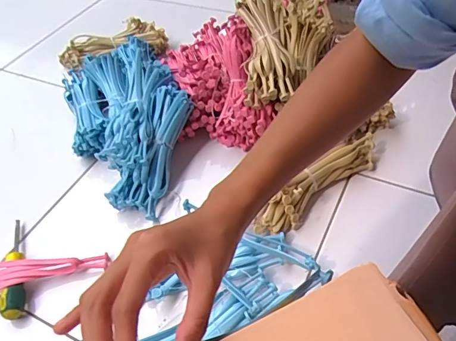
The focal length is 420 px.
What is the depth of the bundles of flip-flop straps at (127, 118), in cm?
72.5
